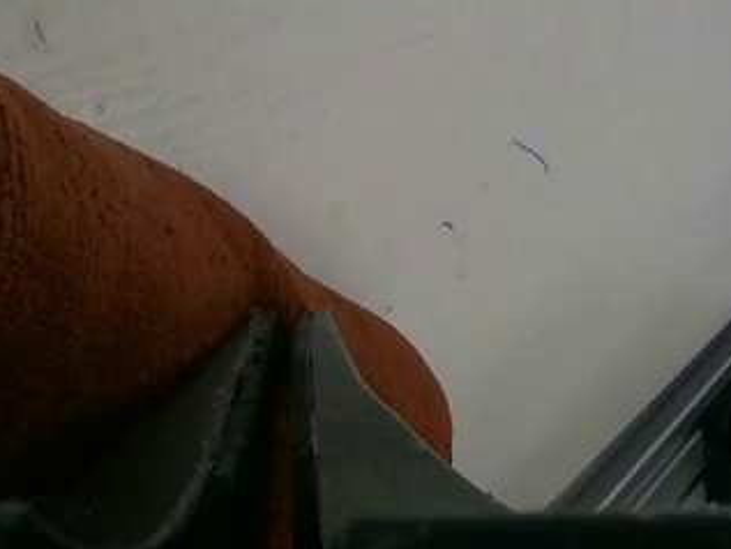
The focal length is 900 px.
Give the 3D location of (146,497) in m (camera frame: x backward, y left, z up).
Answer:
(-0.077, 0.018, -0.019)

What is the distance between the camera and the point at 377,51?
226 mm

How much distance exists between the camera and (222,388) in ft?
0.352

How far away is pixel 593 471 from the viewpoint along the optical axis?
35.7 centimetres

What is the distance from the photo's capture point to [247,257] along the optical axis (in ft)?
0.463

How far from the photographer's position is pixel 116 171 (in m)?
0.120

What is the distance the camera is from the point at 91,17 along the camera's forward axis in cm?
16.8

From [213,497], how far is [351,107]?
15.8cm

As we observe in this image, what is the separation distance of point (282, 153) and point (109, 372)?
108 millimetres

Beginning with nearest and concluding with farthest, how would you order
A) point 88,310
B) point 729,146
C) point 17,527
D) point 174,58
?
point 17,527
point 88,310
point 174,58
point 729,146

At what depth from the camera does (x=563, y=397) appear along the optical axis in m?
0.332

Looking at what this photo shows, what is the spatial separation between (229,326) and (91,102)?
67 mm

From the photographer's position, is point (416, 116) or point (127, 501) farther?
point (416, 116)

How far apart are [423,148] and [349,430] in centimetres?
16.2

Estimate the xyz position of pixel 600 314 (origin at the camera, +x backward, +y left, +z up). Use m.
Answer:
(-0.339, -0.087, -0.014)

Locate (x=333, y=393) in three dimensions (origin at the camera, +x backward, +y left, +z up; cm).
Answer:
(-10.6, 0.4, -1.3)

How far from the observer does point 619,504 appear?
0.366 m

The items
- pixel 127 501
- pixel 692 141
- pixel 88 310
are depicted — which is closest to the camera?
pixel 127 501

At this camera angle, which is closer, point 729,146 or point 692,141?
point 692,141

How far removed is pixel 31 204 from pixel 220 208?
0.043 meters

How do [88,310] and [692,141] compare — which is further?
[692,141]

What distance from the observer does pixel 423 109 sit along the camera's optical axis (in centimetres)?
24.4

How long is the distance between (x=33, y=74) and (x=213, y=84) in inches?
1.64
